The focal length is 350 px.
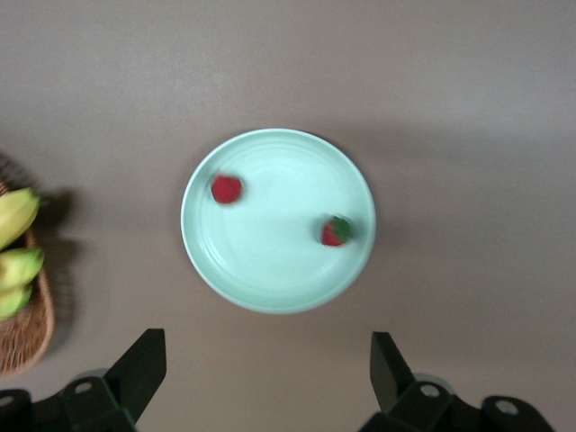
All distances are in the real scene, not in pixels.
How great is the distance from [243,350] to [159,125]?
280mm

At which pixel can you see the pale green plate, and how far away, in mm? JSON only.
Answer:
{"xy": [270, 266], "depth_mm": 390}

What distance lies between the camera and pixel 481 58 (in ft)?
1.099

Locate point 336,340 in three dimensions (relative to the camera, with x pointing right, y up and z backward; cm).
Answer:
(5.5, -14.8, -42.7)

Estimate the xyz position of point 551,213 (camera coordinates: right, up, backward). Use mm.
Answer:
(287, 7, -380)

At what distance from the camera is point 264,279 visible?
39.3 cm

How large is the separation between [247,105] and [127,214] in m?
0.176

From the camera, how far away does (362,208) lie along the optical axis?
0.362m

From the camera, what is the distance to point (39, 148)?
0.359 meters

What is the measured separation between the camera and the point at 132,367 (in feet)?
0.392

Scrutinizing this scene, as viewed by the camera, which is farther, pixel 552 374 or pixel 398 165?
pixel 552 374

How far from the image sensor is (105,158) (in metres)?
0.363

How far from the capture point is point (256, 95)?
0.344m

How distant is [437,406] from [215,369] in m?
0.393

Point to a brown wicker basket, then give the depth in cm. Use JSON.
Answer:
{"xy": [28, 324], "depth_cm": 41.0}

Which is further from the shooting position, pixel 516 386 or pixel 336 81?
pixel 516 386

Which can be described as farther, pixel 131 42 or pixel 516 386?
pixel 516 386

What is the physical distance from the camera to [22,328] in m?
0.414

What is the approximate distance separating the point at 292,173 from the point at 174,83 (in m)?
0.146
